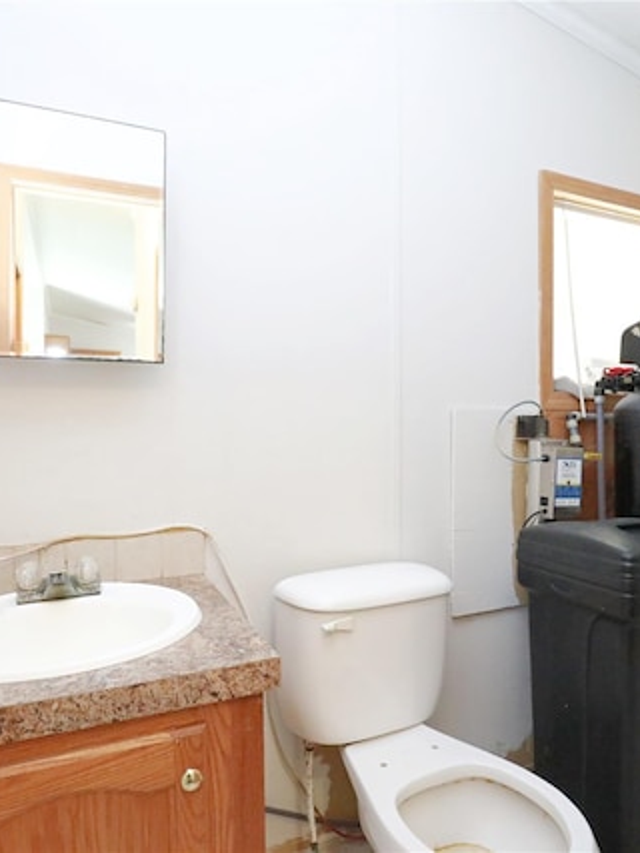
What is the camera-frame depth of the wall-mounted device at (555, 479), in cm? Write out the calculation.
Edge pixels: (554, 438), (554, 520)
True size across the view ≈ 27.4 cm
Size in pixels = 520 − 438 = 82 px
Focal length ≈ 560 px
Depth = focal length × true size ÷ size in pixels = 560 × 27.4 ÷ 82 = 187.1 cm
